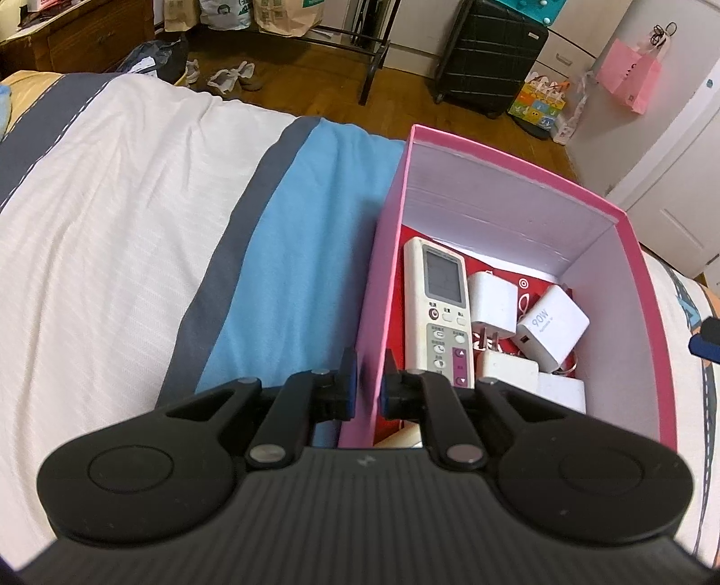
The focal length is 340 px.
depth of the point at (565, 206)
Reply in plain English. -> Relative to the camera, the point at (565, 206) sits at a depth of 0.242 metres.
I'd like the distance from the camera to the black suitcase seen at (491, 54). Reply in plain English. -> The scene depth at the black suitcase seen at (491, 54) is 1.088 metres.
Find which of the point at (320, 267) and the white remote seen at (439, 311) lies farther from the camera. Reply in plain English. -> Given the point at (320, 267) and the white remote seen at (439, 311), the farther one from the lens is the point at (320, 267).
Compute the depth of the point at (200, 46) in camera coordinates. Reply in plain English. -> The image puts the point at (200, 46) at a depth of 1.177 metres.
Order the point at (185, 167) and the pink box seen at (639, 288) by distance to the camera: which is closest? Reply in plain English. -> Depth-wise, of the point at (185, 167) and the pink box seen at (639, 288), the nearer is the pink box seen at (639, 288).
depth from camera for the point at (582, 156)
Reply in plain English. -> The camera sees the point at (582, 156) at a depth of 1.345 metres.
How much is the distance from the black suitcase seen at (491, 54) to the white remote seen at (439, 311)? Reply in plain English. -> The direct distance between the black suitcase seen at (491, 54) and the white remote seen at (439, 311) works out to 1.377 metres.
